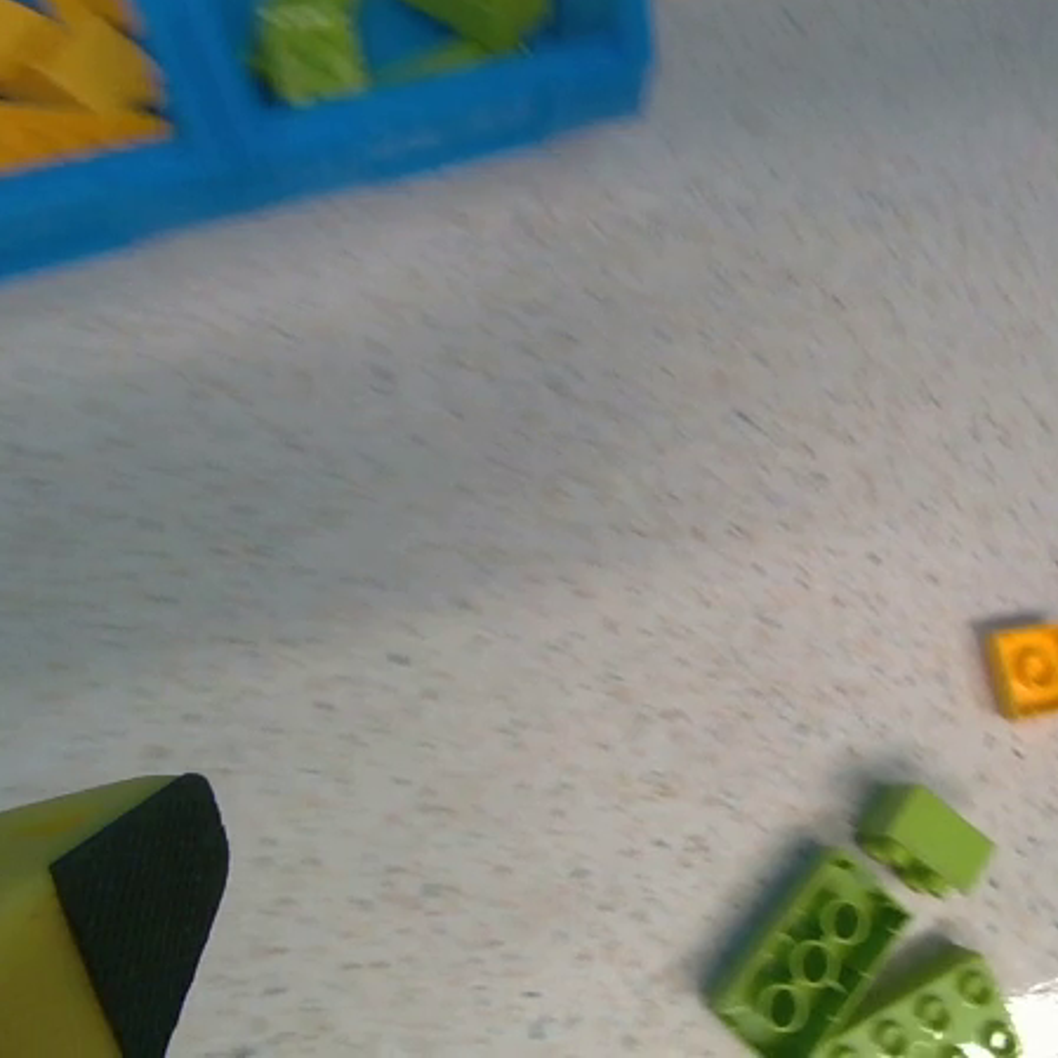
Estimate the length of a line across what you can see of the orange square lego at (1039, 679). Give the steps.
Physical size ≈ 3.1 cm
Opposite edges: (1029, 626), (1045, 712)
Size in pixels = √((1045 - 1029)² + (712 - 626)²) = 87 px
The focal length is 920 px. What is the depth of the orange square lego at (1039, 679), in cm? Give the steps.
Depth = focal length × physical size / size in pixels = 920 × 3.1 / 87 = 32.8 cm
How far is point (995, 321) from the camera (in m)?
0.390
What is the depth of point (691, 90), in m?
0.403
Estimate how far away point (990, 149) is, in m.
0.419
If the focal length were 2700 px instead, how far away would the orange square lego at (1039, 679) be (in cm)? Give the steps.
Depth = focal length × physical size / size in pixels = 2700 × 3.1 / 87 = 96.2 cm
